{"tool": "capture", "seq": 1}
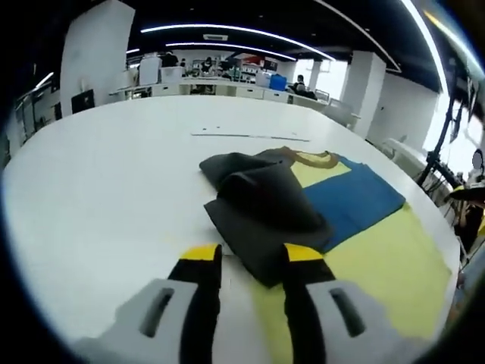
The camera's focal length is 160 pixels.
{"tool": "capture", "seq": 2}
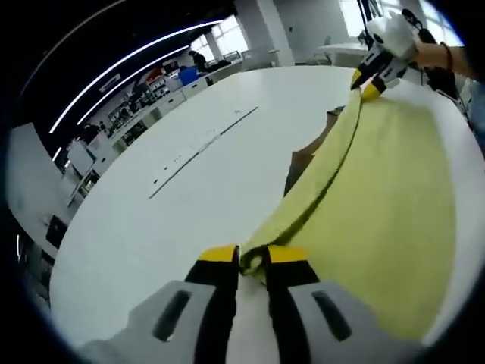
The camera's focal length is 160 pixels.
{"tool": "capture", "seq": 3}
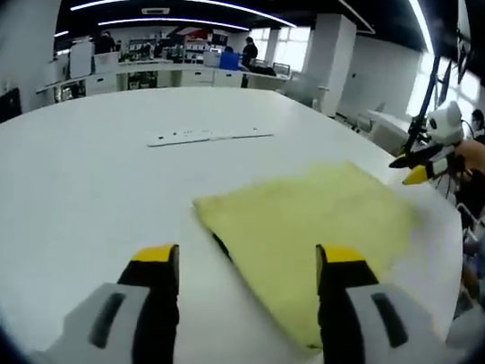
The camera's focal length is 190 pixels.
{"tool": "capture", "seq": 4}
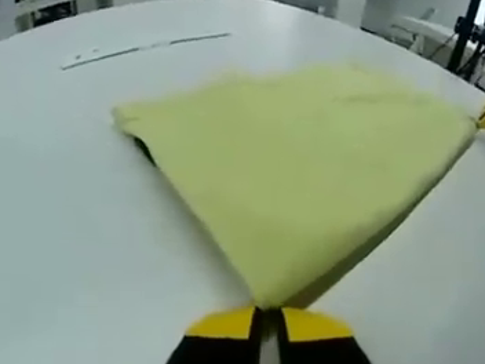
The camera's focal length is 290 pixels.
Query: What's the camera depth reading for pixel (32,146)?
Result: 21.9cm
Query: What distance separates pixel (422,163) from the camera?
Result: 21.8cm
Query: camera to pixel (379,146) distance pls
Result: 22.5cm
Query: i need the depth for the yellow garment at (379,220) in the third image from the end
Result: 10.1cm
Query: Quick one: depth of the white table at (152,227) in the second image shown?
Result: 19.4cm
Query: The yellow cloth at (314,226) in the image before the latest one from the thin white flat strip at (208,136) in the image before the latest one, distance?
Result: 28.2cm
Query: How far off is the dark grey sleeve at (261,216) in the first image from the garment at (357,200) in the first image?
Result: 17.5cm
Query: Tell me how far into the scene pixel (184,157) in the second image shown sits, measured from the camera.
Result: 28.7cm
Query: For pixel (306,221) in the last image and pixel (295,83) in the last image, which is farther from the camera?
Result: Pixel (295,83) in the last image
